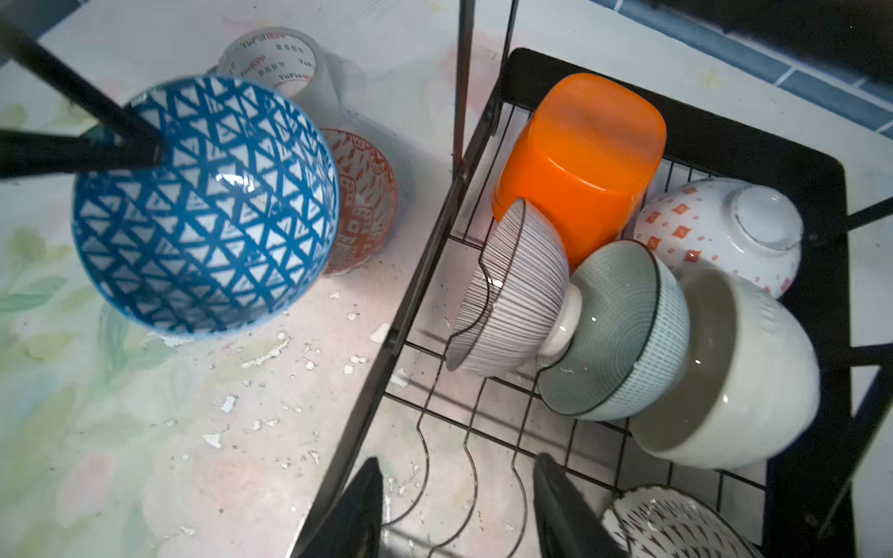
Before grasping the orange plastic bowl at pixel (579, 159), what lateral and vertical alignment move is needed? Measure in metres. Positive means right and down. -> 0.081, -0.068
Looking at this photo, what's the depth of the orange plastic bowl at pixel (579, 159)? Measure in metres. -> 0.196
